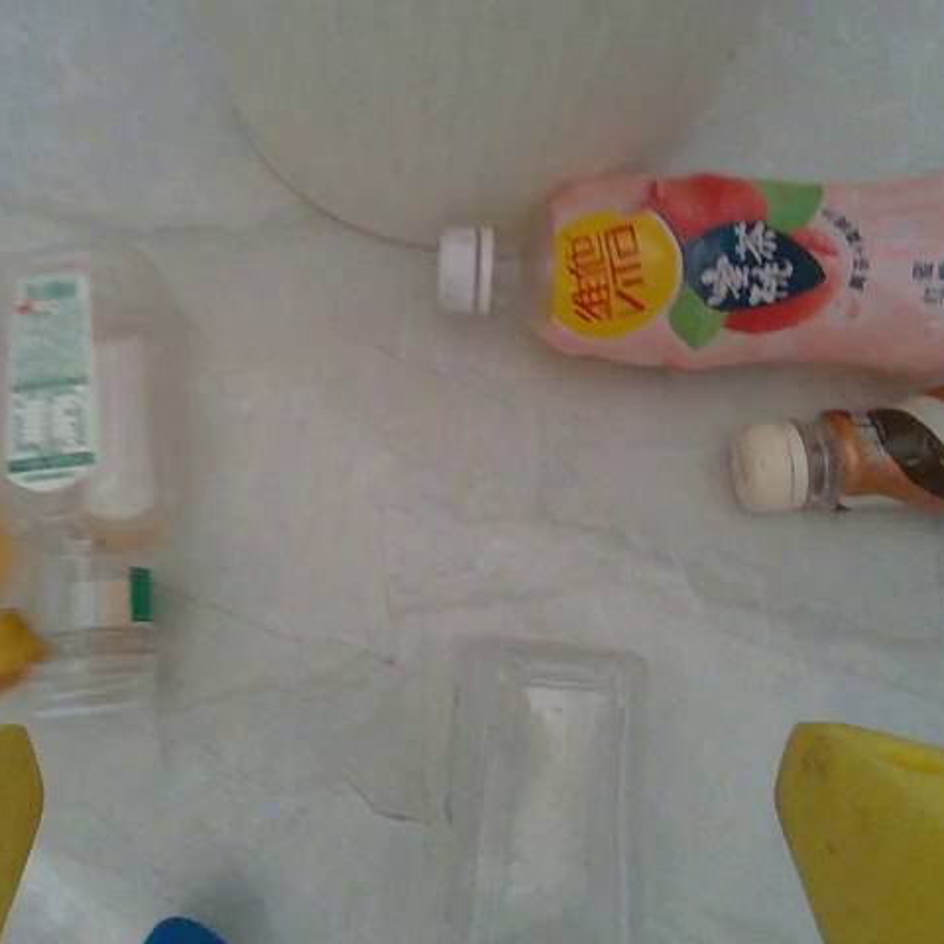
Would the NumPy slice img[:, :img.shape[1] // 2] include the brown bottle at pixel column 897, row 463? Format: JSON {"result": "no"}
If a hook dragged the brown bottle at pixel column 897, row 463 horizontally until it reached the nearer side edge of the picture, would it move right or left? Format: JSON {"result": "right"}
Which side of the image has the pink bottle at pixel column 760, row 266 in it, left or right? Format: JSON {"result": "right"}
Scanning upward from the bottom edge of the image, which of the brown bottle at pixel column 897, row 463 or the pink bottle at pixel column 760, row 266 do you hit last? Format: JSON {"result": "the pink bottle"}
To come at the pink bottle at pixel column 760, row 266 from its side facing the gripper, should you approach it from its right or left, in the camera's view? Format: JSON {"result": "left"}
